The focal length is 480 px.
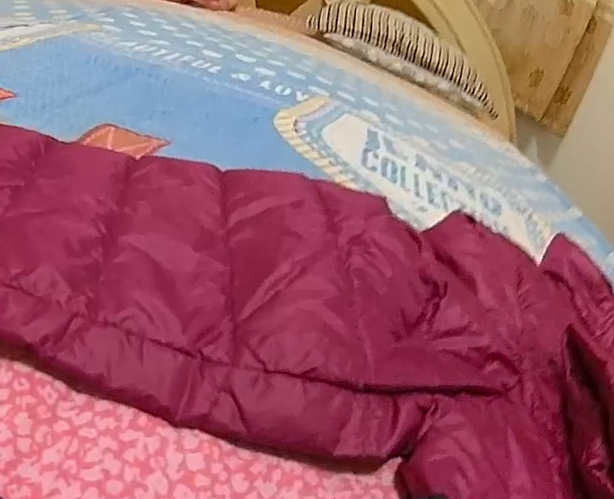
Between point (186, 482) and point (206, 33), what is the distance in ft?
2.549

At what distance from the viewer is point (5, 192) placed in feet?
0.537

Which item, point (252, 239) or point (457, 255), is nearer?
point (252, 239)

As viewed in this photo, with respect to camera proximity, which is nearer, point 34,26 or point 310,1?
point 34,26

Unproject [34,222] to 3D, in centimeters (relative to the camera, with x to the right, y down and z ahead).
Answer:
(-9.6, -1.4, 15.4)

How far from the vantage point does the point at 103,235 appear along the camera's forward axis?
16.4cm

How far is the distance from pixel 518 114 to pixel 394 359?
187.5 centimetres

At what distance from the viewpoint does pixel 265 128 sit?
0.385 metres

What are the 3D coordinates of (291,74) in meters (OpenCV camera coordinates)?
(-0.012, -0.244, 0.642)

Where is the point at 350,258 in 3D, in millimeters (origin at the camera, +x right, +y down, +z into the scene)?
(17, 3, 194)

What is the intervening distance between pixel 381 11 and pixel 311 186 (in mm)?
1383

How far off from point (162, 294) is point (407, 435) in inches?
3.59

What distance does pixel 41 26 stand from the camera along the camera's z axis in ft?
1.623

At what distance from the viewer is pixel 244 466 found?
0.404 feet

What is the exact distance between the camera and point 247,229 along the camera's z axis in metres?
0.194

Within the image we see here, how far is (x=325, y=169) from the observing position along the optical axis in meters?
0.360

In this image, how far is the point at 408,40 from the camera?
1.337 m

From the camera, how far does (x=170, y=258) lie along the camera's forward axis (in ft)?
0.541

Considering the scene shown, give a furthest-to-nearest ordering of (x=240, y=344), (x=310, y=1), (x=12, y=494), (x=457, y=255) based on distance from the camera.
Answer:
(x=310, y=1) → (x=457, y=255) → (x=240, y=344) → (x=12, y=494)

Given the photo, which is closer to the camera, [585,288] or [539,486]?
[539,486]

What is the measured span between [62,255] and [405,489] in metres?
0.136

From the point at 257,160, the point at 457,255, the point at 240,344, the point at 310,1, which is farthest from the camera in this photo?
the point at 310,1
